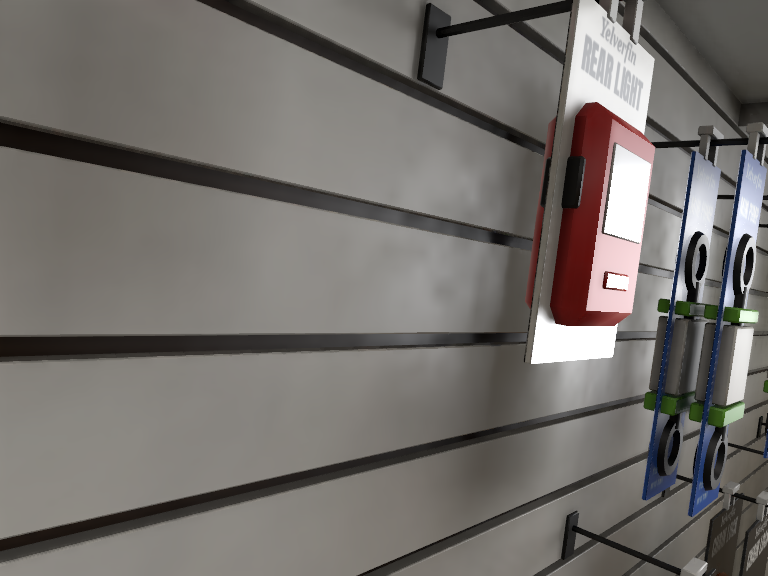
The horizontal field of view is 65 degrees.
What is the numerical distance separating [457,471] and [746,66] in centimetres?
63.6

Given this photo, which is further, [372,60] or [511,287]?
[511,287]

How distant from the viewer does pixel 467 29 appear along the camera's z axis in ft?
1.123

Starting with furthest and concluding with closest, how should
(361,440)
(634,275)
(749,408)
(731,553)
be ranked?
(749,408) > (731,553) > (361,440) > (634,275)

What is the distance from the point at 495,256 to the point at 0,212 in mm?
318

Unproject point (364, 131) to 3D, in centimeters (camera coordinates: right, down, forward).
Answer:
(-1.1, -8.6, 33.0)

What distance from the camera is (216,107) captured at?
263 mm

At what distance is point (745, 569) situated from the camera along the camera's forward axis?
2.278 ft

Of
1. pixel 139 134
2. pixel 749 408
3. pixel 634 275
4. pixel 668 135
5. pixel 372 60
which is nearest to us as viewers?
pixel 139 134

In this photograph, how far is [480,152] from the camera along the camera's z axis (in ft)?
1.351

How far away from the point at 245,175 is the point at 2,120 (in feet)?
0.330

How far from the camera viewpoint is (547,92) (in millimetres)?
468

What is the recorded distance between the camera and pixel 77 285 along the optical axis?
0.229m

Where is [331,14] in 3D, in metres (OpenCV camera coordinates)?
(-0.027, -0.139, 0.303)

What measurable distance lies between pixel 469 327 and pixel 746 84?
631mm

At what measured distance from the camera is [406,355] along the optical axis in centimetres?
37.9

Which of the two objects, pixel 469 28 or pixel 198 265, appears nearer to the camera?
pixel 198 265

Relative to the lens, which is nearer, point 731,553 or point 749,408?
point 731,553

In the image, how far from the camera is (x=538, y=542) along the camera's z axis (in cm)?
55.2

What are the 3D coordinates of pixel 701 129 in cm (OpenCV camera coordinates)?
(27.5, -13.8, 51.9)

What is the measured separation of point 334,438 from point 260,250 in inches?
4.74

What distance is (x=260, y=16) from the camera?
28.4 centimetres

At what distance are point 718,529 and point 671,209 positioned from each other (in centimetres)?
39.7
